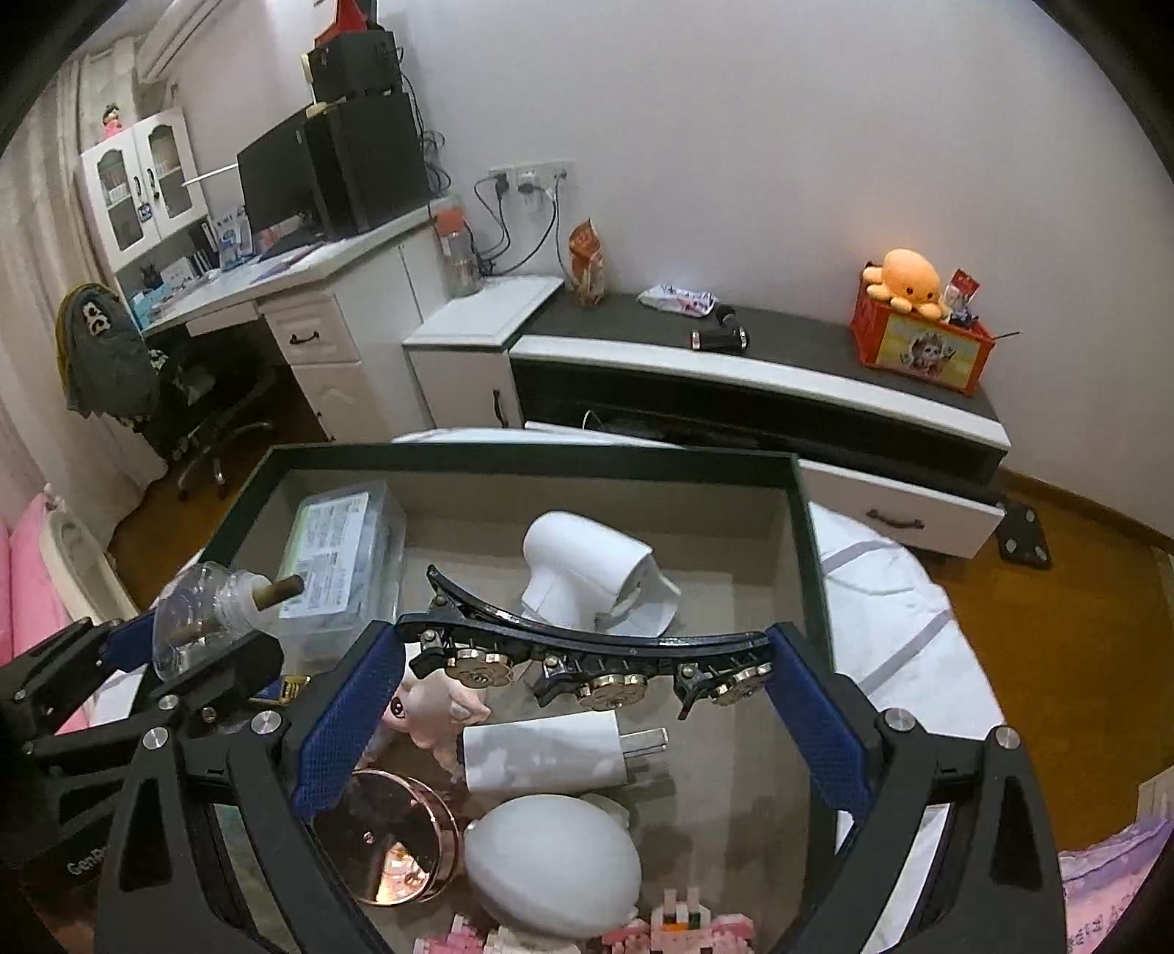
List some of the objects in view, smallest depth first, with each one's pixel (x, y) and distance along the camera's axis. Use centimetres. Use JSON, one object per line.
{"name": "white egg-shaped object", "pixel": [555, 866], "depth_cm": 7.8}
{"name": "rose gold round container", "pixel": [390, 839], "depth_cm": 9.1}
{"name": "pink toy figurine", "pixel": [434, 710], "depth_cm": 13.0}
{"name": "clear plastic box", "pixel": [346, 544], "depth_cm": 19.2}
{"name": "orange octopus plush", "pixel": [905, 280], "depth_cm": 66.5}
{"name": "white power adapter", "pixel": [528, 186], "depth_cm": 97.1}

